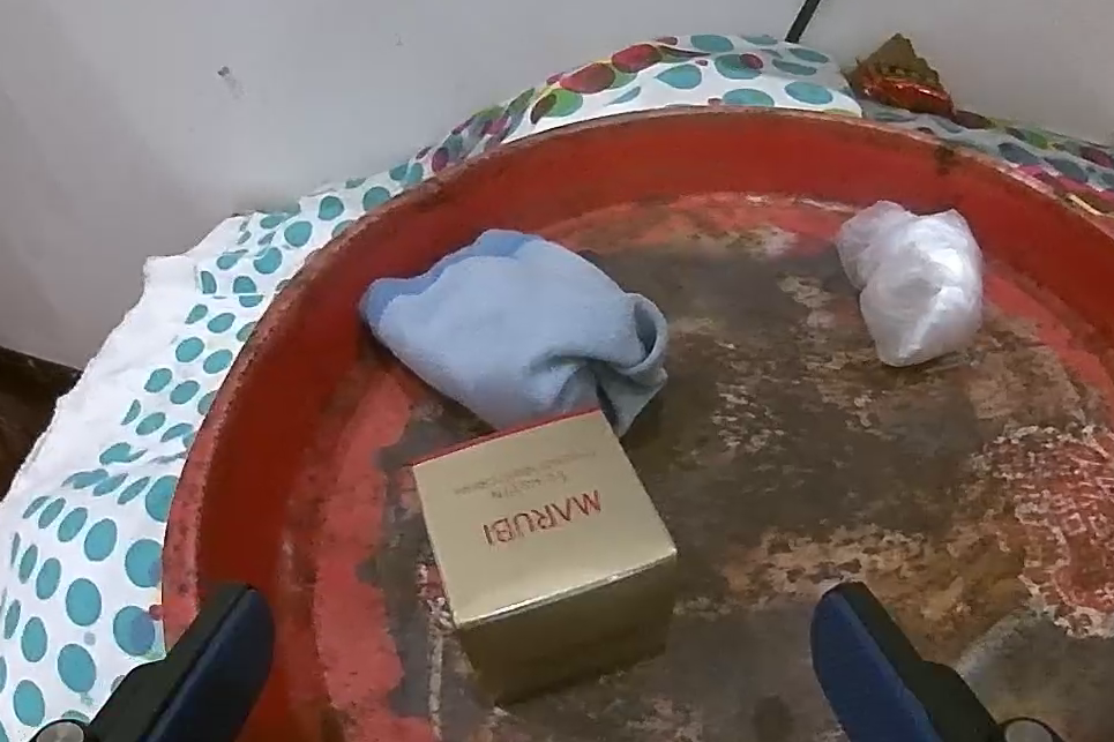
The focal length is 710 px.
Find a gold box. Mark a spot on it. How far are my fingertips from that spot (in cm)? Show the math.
Where the fingertips would meet: pixel (540, 576), depth ≈ 13.1 cm
Gold box: pixel (554, 548), depth ≈ 13.2 cm
Forward = object depth − fingertip depth = 13.2 − 13.1 = 0.1 cm
Right of the fingertips ≈ 0.3 cm
Down from the fingertips ≈ -0.5 cm
Total distance = √(forward² + right² + down²) = √(0.1² + 0.3² + (-0.5)²) = 0.6 cm
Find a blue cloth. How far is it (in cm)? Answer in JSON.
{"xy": [509, 324], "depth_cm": 18.5}
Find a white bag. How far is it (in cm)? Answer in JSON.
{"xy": [913, 268], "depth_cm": 19.4}
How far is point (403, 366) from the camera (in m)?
0.233
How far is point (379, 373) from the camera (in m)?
0.231
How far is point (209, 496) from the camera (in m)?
0.157
